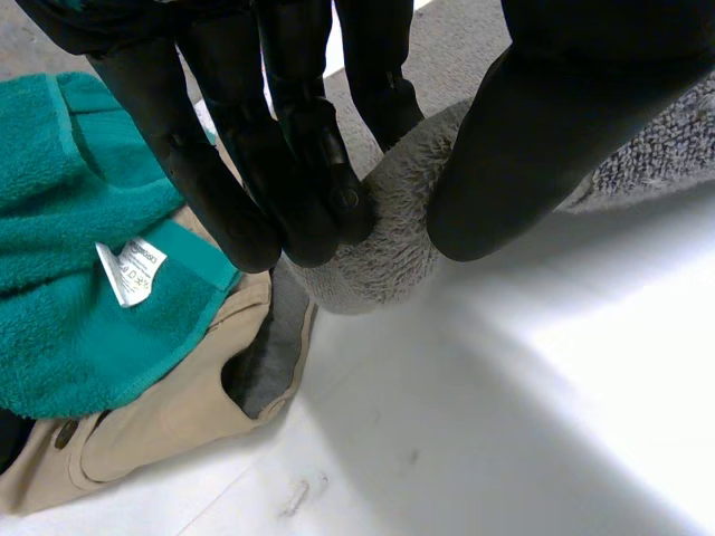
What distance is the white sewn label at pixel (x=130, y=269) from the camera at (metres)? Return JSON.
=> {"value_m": 0.273}
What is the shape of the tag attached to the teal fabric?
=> The tag is roughly rectangular.
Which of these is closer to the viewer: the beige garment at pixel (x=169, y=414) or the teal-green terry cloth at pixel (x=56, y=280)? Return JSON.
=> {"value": "beige garment"}
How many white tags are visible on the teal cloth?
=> One tag
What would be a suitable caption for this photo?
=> Black robotic hand gripping grey fabric
